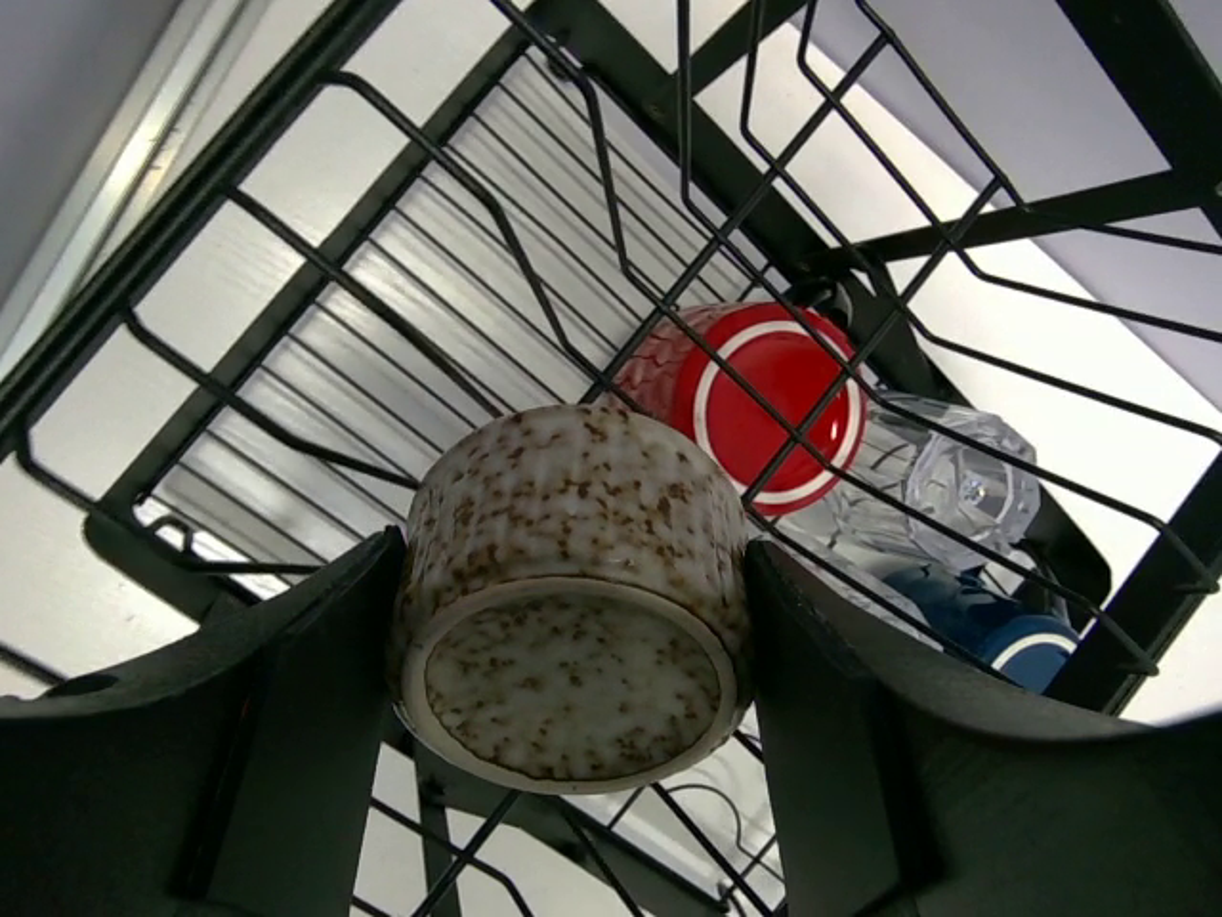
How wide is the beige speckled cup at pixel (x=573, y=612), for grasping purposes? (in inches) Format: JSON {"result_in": 2.3}
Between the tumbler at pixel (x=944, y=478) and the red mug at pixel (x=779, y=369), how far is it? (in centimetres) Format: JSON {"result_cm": 8.8}
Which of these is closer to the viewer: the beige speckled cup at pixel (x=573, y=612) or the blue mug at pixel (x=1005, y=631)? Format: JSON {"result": "beige speckled cup"}
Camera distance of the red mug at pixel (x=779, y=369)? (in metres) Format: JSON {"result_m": 0.283}
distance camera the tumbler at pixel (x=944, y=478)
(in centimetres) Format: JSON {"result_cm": 30.7}
